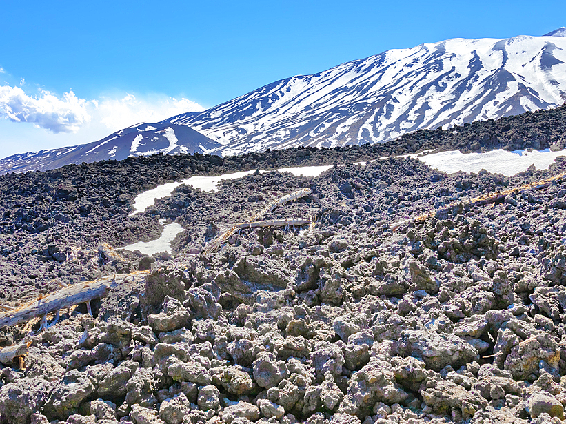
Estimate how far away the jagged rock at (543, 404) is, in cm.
405.5
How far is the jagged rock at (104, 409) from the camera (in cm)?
479.9
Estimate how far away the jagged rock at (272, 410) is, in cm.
468.4
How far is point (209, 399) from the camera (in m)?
4.855
